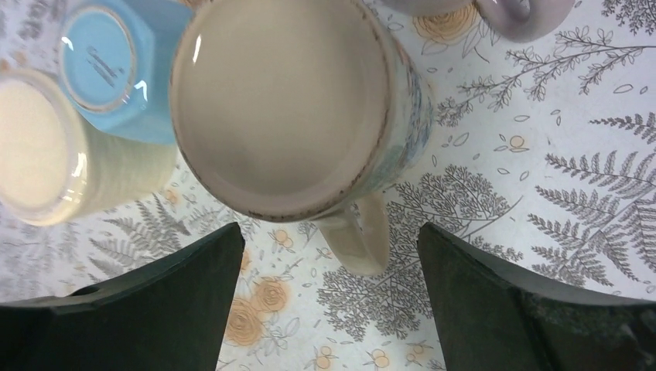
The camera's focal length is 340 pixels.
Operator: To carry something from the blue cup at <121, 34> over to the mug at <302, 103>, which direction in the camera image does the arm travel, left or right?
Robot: right
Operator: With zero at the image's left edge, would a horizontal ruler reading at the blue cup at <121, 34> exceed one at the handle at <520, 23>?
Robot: no
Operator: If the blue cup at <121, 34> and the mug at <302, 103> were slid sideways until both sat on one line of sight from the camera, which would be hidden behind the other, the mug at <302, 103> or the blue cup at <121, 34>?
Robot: the blue cup
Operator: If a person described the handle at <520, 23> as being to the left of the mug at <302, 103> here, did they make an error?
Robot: yes
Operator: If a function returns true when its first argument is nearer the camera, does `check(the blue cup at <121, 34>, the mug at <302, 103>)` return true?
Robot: no
